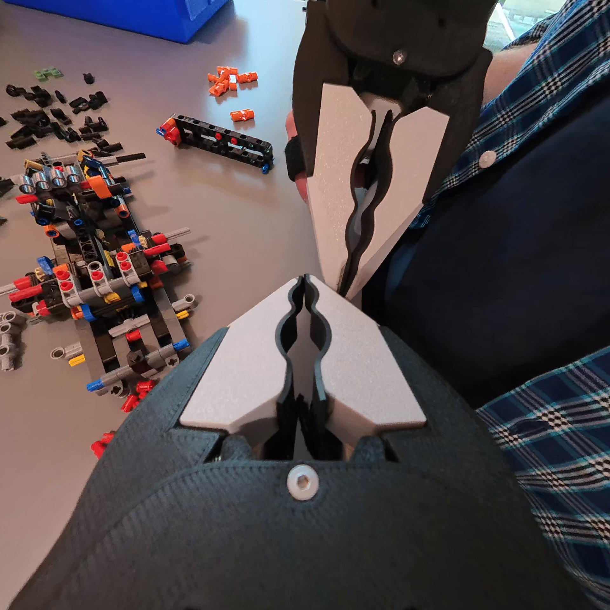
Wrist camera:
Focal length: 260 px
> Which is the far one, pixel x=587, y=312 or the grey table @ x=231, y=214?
Between pixel x=587, y=312 and the grey table @ x=231, y=214, the more distant from the lens is the grey table @ x=231, y=214.
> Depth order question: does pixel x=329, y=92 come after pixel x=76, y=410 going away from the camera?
no
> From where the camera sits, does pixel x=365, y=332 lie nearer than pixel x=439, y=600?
no
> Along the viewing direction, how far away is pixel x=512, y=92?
The estimated depth of pixel x=512, y=92 from the camera is 14.8 cm.
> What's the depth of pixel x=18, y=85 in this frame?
The z-distance from the camera to pixel x=18, y=85 is 28.0 cm.
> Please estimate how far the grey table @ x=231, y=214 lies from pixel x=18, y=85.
The 3D distance between the grey table @ x=231, y=214 and pixel x=18, y=85 comes to 29.8 cm.
